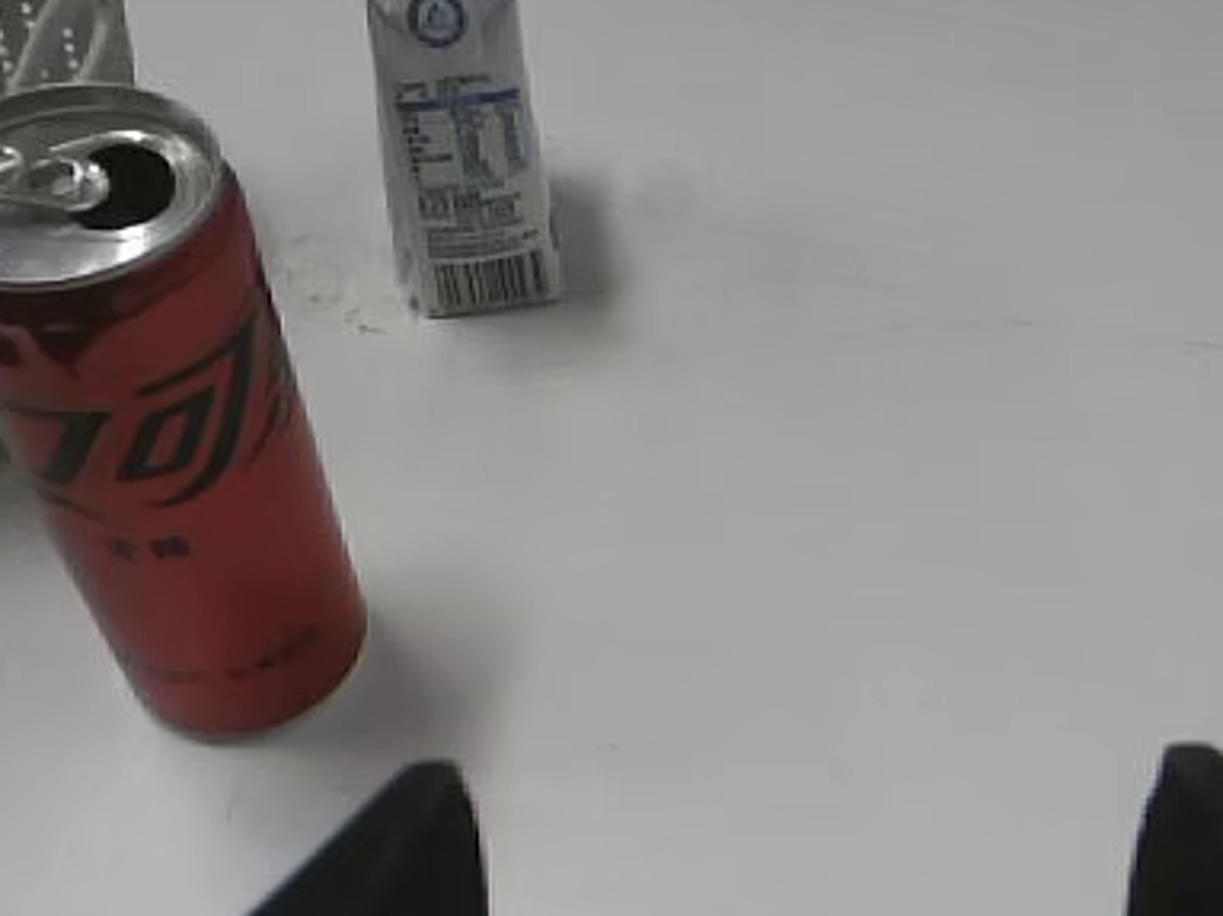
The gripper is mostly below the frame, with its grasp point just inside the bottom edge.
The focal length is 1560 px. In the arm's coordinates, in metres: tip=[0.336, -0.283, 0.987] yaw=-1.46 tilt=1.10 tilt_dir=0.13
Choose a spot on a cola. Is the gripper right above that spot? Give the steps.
Cola: pixel (135, 426)
Spot straight below the gripper: below the picture
Error right in the picture ~ -0.125 m
Error up in the picture ~ 0.144 m
Picture right, in the arm's axes = (cos(yaw), sin(yaw)) = (cos(-1.46), sin(-1.46)) = (0.111, -0.994)
Picture up, in the arm's axes = (-sin(yaw), cos(yaw)) = (0.994, 0.111)
Move = error right * picture right + error up * picture up = -0.125 * (0.111, -0.994) + 0.144 * (0.994, 0.111) = (0.129, 0.140) m
Goal = tip + move = (0.336, -0.283) + (0.129, 0.140) = (0.465, -0.143) m
Distance to move = sqrt(0.129**2 + 0.140**2) = 0.190 m
Lined up (within 0.02 m)? 0.190 >= 0.02, so no
